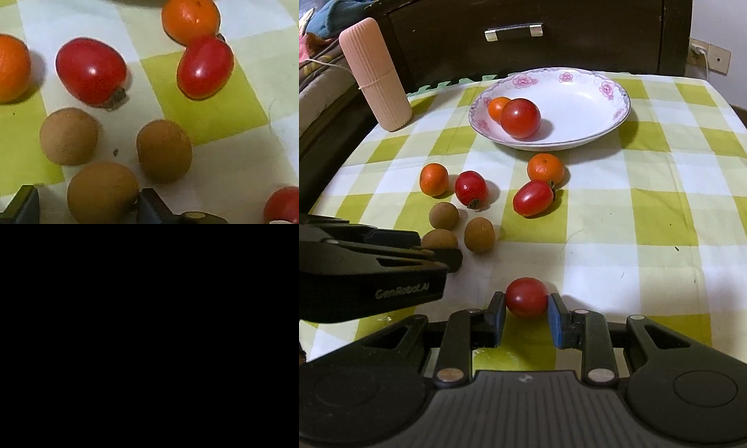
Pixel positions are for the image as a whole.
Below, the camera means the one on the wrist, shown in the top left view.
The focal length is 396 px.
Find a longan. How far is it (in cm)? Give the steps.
Location: (101, 193)
Edges: (74, 176), (128, 212)
Size in pixels = √((128 − 74)² + (212 − 176)²) = 65 px
Real size ≈ 2.6 cm
Distance = focal length × real size / size in pixels = 396 × 2.6 / 65 = 15.8 cm
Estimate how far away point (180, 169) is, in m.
0.170
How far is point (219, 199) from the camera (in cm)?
17.6
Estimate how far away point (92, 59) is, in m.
0.181
